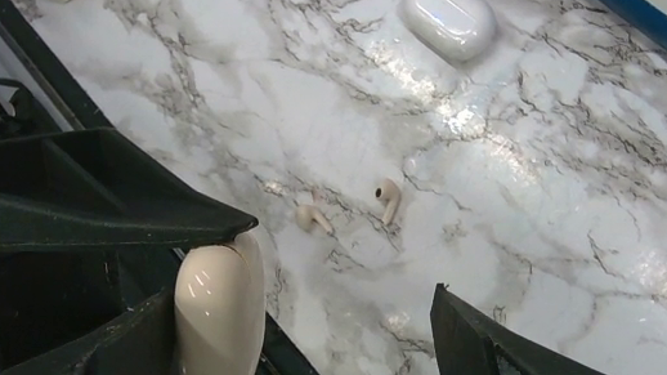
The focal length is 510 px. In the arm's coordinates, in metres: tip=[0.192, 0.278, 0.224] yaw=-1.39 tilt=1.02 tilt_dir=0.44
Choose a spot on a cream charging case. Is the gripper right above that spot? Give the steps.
Cream charging case: pixel (447, 14)
Going straight down, the gripper lands at: (433, 291)
Error right in the picture ~ 0.020 m
Error up in the picture ~ 0.178 m
Picture right, in the arm's axes = (cos(yaw), sin(yaw)) = (cos(-1.39), sin(-1.39)) = (0.180, -0.984)
Picture up, in the arm's axes = (-sin(yaw), cos(yaw)) = (0.984, 0.180)
Move = error right * picture right + error up * picture up = 0.020 * (0.180, -0.984) + 0.178 * (0.984, 0.180) = (0.179, 0.012) m
Target = tip + move = (0.192, 0.278) + (0.179, 0.012) = (0.371, 0.290) m
Length of the move = sqrt(0.179**2 + 0.012**2) = 0.179 m
Lined up (within 0.02 m)? 0.179 >= 0.02, so no
